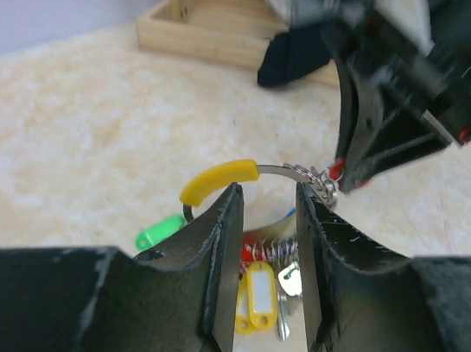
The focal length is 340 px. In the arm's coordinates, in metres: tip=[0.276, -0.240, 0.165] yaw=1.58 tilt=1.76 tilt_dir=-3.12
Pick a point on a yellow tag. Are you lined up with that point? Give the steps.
Yellow tag: at (260, 279)
Where the gripper would land if it went straight down: (252, 337)
Gap right in the picture ≈ 0.004 m
Gap up in the picture ≈ 0.043 m
Picture right, in the arm's axes = (cos(yaw), sin(yaw)) = (cos(1.58), sin(1.58)) = (-0.009, 1.000)
Picture up, in the arm's axes = (-sin(yaw), cos(yaw)) = (-1.000, -0.009)
Move = gap right × picture right + gap up × picture up = 0.004 × (-0.009, 1.000) + 0.043 × (-1.000, -0.009) = (-0.043, 0.004) m
Target = tip + move = (0.276, -0.240) + (-0.043, 0.004) = (0.233, -0.236) m
Length of the move = √((-0.043)² + 0.004²) = 0.043 m
Lined up (within 0.02 m)? 0.043 ≥ 0.02, so no
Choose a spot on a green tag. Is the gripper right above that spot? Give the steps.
Green tag: at (145, 240)
Where the gripper would land if it went straight down: (252, 337)
Gap right in the picture ≈ -0.094 m
Gap up in the picture ≈ 0.070 m
Picture right, in the arm's axes = (cos(yaw), sin(yaw)) = (cos(1.58), sin(1.58)) = (-0.009, 1.000)
Picture up, in the arm's axes = (-sin(yaw), cos(yaw)) = (-1.000, -0.009)
Move = gap right × picture right + gap up × picture up = -0.094 × (-0.009, 1.000) + 0.070 × (-1.000, -0.009) = (-0.069, -0.095) m
Target = tip + move = (0.276, -0.240) + (-0.069, -0.095) = (0.207, -0.335) m
Length of the move = √((-0.069)² + (-0.095)²) = 0.117 m
Lined up (within 0.02 m)? 0.117 ≥ 0.02, so no
